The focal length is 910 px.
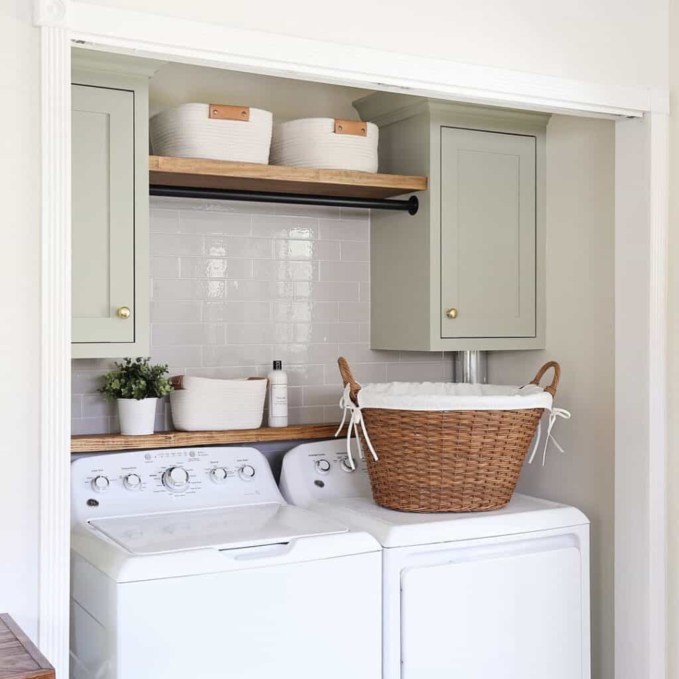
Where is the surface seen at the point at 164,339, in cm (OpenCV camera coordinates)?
(-56, 0, 288)

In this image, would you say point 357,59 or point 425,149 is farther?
point 425,149

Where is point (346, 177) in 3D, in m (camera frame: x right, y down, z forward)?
(0.02, -0.50, 2.78)

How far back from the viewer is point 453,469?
8.21ft

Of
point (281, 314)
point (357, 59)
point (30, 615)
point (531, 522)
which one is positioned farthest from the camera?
point (281, 314)

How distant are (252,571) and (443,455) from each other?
65 cm

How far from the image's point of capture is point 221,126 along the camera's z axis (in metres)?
2.63

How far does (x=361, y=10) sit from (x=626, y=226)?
1017mm

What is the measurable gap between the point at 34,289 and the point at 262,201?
3.61 ft

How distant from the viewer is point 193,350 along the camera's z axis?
9.60ft

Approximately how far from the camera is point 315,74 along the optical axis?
213 cm

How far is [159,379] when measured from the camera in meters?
2.67

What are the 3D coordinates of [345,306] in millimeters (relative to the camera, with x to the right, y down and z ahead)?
(20, -118, 3184)

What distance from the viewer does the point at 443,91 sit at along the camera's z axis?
7.53ft

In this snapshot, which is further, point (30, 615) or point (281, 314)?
point (281, 314)

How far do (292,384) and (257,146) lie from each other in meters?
0.83

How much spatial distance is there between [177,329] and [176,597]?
107cm

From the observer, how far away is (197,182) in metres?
2.76

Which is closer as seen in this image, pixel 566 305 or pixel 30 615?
pixel 30 615

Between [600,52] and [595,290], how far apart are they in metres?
0.72

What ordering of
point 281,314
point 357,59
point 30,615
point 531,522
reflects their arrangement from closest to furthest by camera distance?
point 30,615 → point 357,59 → point 531,522 → point 281,314

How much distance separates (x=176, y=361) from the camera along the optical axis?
2.90m

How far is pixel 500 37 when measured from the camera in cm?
236
